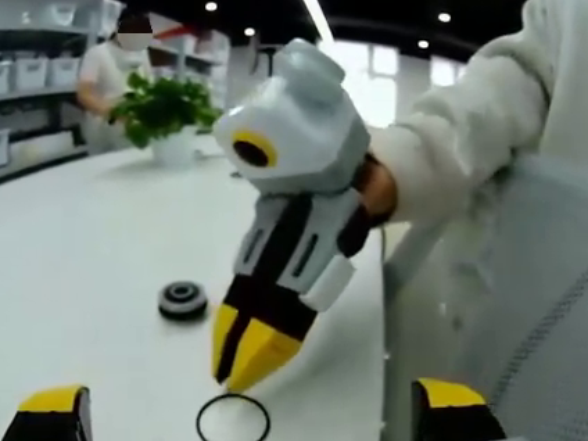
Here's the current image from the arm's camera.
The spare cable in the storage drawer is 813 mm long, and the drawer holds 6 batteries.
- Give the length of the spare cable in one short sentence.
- The spare cable is 813 mm long.
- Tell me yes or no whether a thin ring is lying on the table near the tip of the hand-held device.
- Yes, there is.
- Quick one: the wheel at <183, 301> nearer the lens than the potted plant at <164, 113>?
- yes
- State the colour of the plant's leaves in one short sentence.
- The plant's leaves are green.
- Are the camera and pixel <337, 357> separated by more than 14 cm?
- yes
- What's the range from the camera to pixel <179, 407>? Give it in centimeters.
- I'd estimate 14.7 cm.
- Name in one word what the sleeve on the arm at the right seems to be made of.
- Fabric
